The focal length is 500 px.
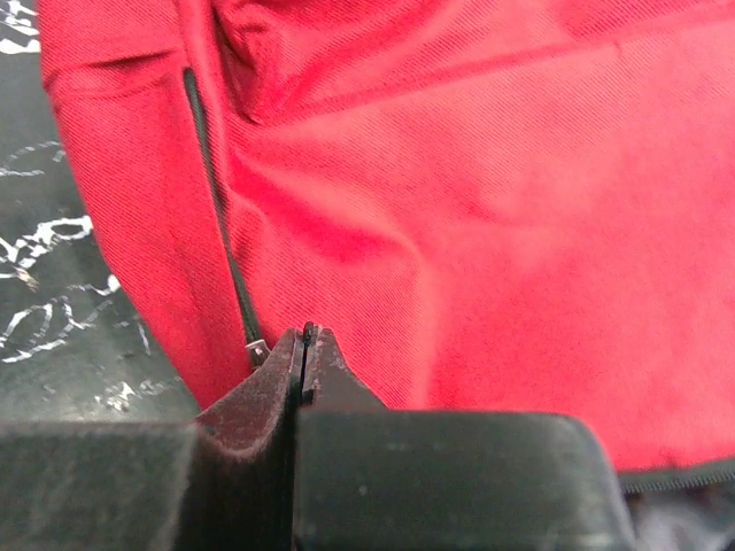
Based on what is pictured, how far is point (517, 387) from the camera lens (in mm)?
191

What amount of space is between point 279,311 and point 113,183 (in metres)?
0.08

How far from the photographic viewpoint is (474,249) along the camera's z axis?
0.20 m

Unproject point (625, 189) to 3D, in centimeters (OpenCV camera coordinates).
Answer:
(10.2, -3.4, 20.5)

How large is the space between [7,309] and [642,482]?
0.924ft

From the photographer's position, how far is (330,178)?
0.19m

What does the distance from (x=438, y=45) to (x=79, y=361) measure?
214 millimetres

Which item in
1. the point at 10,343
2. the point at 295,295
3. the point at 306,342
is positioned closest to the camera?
the point at 306,342

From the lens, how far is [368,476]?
0.104 feet

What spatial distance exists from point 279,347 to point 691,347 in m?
0.16

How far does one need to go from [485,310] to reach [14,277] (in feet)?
0.72

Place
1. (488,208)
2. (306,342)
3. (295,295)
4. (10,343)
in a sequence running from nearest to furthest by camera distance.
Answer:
1. (306,342)
2. (295,295)
3. (488,208)
4. (10,343)

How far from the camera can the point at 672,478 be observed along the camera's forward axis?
0.621ft

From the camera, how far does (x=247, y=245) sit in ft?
0.56

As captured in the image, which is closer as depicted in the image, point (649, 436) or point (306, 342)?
point (306, 342)

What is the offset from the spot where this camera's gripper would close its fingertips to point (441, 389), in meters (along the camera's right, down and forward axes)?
(0.045, 0.023, 0.039)

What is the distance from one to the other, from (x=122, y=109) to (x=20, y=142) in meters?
0.11

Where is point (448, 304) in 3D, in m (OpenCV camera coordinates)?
(0.031, 0.011, 0.193)

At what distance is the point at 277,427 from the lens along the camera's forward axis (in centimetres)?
7.4

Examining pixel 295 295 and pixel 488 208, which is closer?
pixel 295 295

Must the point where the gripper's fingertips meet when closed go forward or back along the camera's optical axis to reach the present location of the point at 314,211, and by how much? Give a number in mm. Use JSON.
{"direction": "forward", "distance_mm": 35}

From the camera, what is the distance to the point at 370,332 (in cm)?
18.1

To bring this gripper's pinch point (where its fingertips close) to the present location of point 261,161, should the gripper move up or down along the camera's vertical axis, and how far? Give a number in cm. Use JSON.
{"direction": "up", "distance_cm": 6.2}

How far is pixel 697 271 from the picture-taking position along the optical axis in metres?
0.20

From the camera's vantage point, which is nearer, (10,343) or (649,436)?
(649,436)

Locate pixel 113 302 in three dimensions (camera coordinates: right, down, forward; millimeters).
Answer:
(-127, 14, 240)

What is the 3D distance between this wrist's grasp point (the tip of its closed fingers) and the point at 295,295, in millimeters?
28
